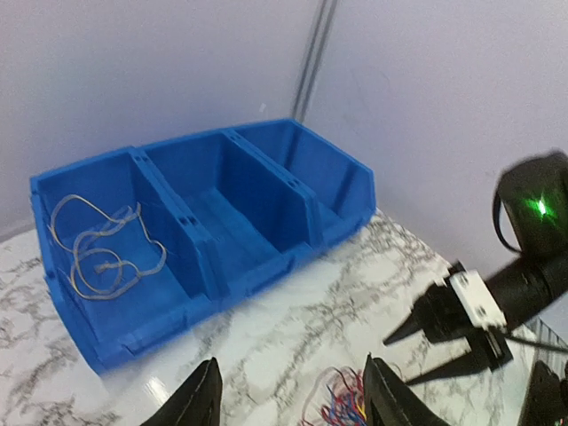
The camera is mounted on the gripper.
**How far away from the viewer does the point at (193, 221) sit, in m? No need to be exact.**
0.30 m

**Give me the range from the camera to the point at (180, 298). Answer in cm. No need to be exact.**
34 cm

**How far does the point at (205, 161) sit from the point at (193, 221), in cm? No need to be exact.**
20 cm

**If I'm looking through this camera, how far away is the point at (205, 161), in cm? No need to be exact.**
47 cm

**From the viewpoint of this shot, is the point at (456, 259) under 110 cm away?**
Yes

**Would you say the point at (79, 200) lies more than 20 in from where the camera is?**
No

